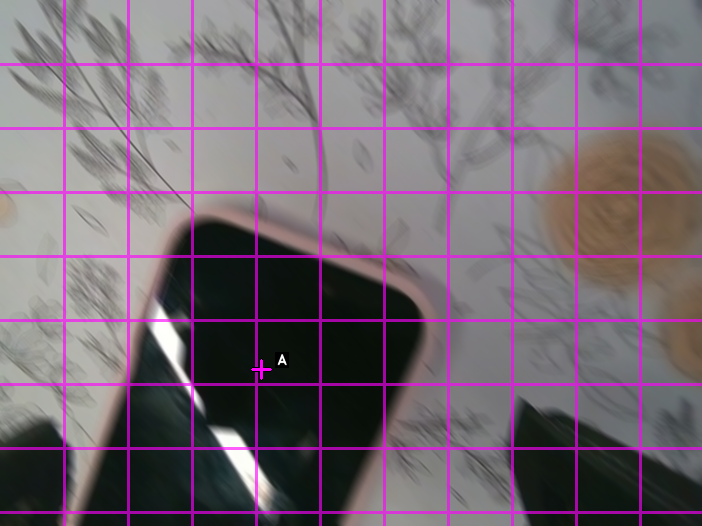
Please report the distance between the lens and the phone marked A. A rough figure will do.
Depth: 5 inches.
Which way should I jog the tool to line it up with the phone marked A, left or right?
It's left for the phone marked A.
